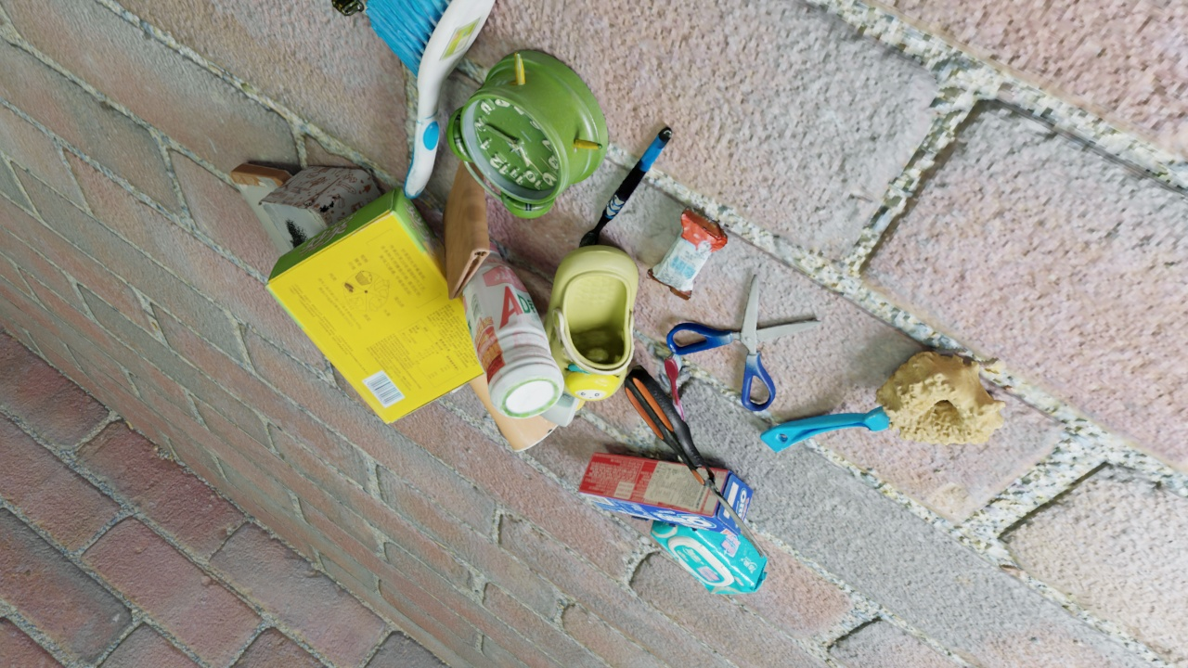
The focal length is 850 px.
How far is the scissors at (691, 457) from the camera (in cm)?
86.7
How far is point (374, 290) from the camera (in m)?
0.862
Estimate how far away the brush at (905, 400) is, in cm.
71.3
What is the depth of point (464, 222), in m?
0.800
